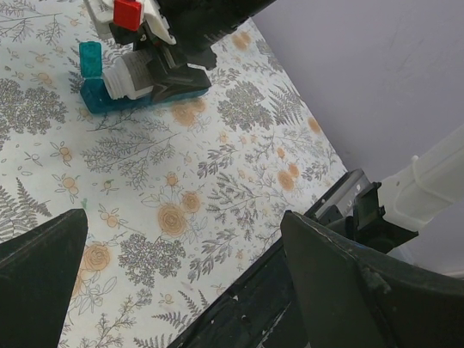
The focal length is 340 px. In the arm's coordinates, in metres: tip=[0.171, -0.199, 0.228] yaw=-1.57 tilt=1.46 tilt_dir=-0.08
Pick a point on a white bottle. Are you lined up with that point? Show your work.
White bottle: at (128, 78)
Where the gripper would land, going straight down: (45, 301)
Offset right in the picture ≈ 0.018 m
Offset up in the picture ≈ 0.223 m
Picture right, in the arm's axes = (cos(yaw), sin(yaw)) = (cos(-1.57), sin(-1.57)) = (0.001, -1.000)
Picture up, in the arm's axes = (-sin(yaw), cos(yaw)) = (1.000, 0.001)
Move = offset right × picture right + offset up × picture up = 0.018 × (0.001, -1.000) + 0.223 × (1.000, 0.001) = (0.223, -0.018) m
New position = tip + move = (0.171, -0.199) + (0.223, -0.018) = (0.394, -0.217) m
Distance to move = √(0.223² + (-0.018)²) = 0.224 m
Lined up (within 0.02 m)? 0.224 ≥ 0.02, so no
